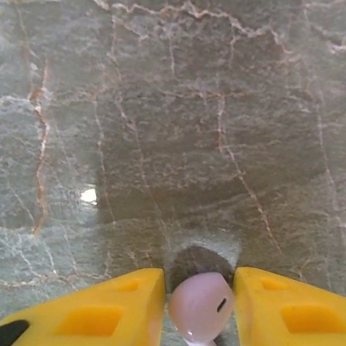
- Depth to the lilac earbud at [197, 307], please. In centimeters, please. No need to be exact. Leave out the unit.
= 8
